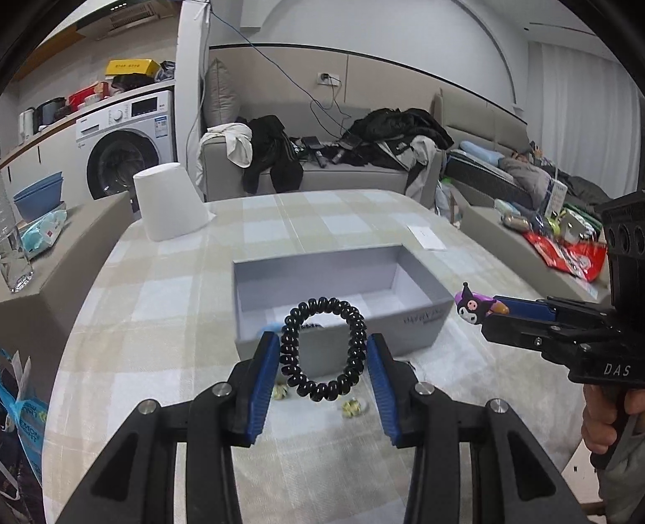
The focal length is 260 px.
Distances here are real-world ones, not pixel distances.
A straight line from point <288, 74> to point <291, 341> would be 192.1 centimeters long.
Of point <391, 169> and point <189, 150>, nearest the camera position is point <189, 150>.
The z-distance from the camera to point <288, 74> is 145.2 centimeters.
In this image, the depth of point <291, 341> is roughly 11.9 centimeters.
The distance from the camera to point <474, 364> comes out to 21.2 centimeters.
